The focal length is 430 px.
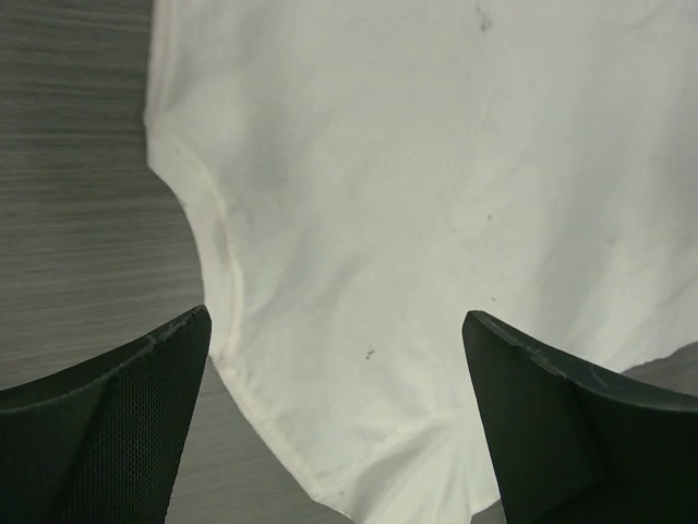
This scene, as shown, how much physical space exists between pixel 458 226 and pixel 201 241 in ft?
0.719

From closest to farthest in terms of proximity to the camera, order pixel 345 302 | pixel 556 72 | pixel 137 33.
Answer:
1. pixel 137 33
2. pixel 345 302
3. pixel 556 72

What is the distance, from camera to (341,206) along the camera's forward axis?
342 mm

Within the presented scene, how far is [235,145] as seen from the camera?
1.002 feet

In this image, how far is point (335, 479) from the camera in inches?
15.41

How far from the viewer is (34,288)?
0.915 feet

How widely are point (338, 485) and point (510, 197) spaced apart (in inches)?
12.27

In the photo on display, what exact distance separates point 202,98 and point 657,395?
0.989 feet

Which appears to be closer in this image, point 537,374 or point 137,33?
point 537,374

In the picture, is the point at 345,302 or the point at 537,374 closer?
the point at 537,374

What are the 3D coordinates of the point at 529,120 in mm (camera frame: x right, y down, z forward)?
(165, -132, 391)

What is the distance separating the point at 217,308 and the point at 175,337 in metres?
0.216

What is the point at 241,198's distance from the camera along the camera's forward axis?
0.314 m

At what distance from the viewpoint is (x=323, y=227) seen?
34.0 centimetres

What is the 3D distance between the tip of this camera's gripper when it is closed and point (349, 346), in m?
0.226

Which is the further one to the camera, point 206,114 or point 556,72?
point 556,72

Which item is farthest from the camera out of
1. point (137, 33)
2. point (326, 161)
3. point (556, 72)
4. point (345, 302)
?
point (556, 72)

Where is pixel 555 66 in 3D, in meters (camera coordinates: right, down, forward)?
(0.189, -0.182, 0.390)

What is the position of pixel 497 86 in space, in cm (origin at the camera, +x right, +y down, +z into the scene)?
(12.9, -15.5, 37.3)

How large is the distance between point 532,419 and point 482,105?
333mm

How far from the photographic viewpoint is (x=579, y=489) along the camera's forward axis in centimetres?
7.8

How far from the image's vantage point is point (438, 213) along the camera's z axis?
14.77 inches

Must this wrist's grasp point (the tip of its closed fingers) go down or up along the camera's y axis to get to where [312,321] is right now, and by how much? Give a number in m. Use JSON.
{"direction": "down", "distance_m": 0.029}

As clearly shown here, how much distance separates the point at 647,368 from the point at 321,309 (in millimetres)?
435

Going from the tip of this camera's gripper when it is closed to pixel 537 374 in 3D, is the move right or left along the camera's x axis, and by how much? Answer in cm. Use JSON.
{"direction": "right", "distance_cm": 4.5}

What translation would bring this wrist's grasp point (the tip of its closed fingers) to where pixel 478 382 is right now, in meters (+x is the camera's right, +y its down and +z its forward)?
(0.044, 0.019, -0.014)

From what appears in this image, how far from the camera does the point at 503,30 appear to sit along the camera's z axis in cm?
36.4
